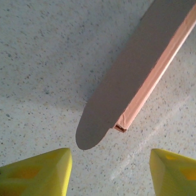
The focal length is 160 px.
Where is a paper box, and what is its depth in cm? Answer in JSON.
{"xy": [140, 69], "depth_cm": 11.7}
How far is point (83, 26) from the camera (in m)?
0.232
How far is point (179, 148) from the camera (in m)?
0.256
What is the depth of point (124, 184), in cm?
24.9
